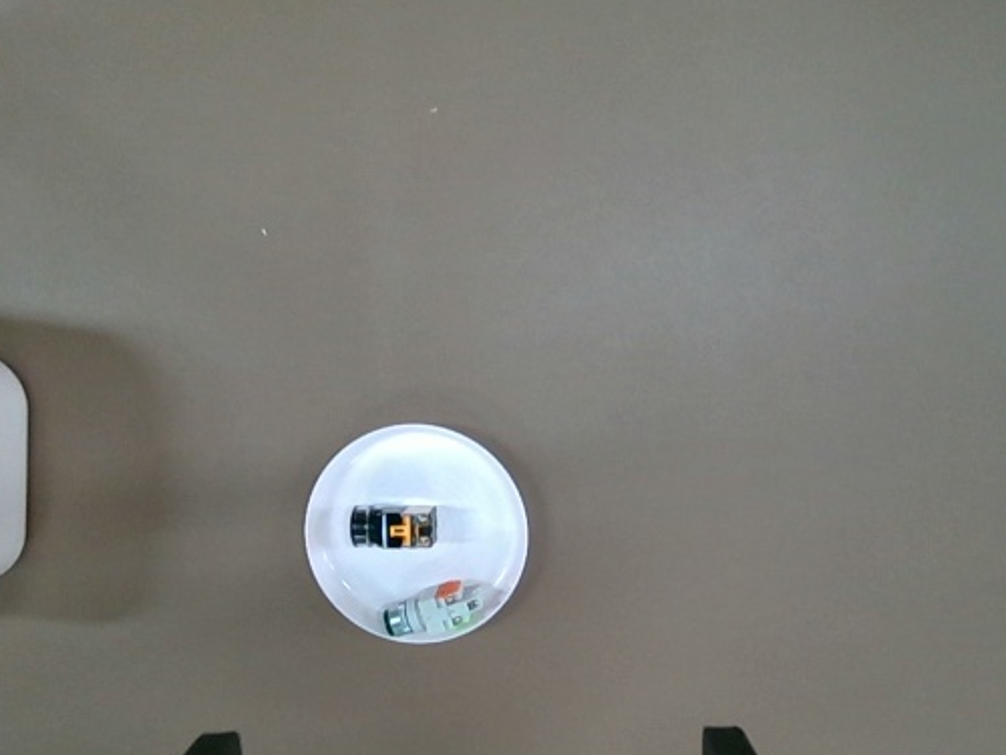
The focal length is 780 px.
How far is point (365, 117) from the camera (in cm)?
61.5
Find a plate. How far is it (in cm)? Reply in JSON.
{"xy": [409, 466], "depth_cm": 64.6}
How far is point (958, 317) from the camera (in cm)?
61.5
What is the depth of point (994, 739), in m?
0.660
